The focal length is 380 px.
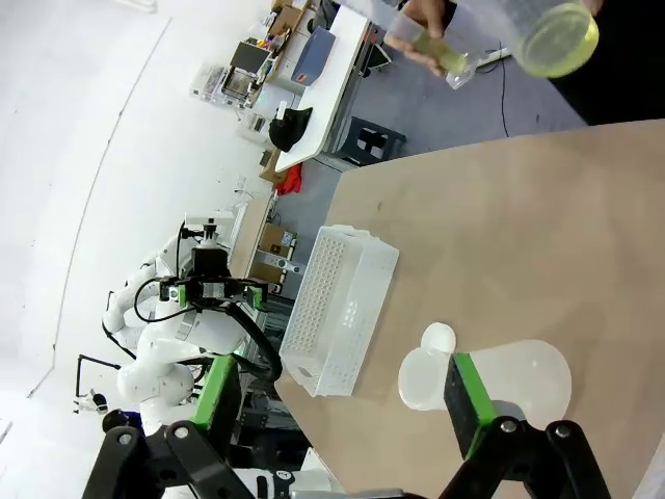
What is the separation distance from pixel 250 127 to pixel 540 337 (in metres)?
4.043

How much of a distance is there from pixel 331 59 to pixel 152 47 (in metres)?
3.113

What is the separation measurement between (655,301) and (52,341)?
5000 mm

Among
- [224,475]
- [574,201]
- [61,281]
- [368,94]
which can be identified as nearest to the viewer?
[224,475]

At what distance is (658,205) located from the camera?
10.27 inches

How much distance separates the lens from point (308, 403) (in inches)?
29.87

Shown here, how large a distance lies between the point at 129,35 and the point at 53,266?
8.800 feet

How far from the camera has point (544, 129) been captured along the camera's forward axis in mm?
1394

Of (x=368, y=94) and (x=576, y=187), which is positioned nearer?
(x=576, y=187)

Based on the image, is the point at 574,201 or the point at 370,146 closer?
the point at 574,201

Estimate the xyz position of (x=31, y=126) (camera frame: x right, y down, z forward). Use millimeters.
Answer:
(-3304, -1417, 2990)

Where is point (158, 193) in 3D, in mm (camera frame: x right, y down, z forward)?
(-1901, -672, 3751)

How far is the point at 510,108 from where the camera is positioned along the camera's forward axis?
1.603 m

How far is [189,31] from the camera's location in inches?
134.31

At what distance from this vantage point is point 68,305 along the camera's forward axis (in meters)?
3.546

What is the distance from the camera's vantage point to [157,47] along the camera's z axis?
10.964ft

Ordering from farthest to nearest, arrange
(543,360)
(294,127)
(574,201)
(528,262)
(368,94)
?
(368,94)
(294,127)
(528,262)
(574,201)
(543,360)

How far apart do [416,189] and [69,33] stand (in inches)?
178.16

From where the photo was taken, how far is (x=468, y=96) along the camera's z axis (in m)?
1.907

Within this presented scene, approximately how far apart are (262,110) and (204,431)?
134.16 inches

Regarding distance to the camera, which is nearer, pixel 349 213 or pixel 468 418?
pixel 468 418

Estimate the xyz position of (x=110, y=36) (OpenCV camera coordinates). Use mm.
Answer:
(-2443, -2396, 3112)

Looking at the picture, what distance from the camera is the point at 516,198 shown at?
1.423 feet
